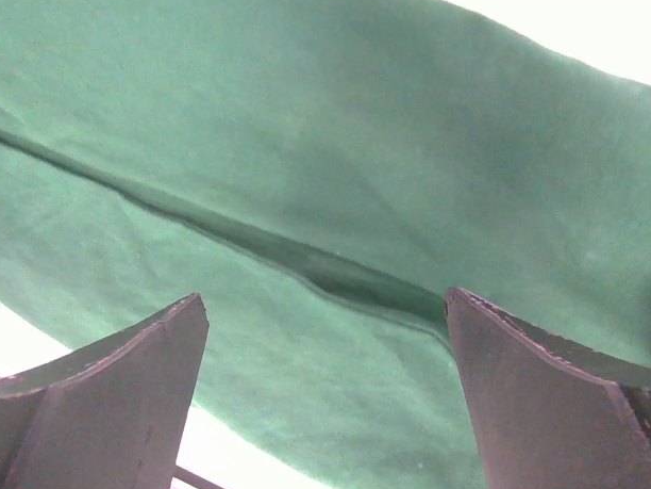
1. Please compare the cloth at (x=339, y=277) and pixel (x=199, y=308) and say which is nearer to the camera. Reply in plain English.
The nearer to the camera, of the cloth at (x=339, y=277) and pixel (x=199, y=308), is pixel (x=199, y=308).
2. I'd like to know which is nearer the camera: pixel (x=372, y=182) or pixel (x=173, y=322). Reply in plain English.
Measured from the camera, the closer of pixel (x=372, y=182) and pixel (x=173, y=322) is pixel (x=173, y=322).
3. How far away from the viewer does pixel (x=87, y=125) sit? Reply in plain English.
Along the camera's viewing axis, pixel (x=87, y=125) is 23.3 centimeters out.
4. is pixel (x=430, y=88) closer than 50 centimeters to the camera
Yep
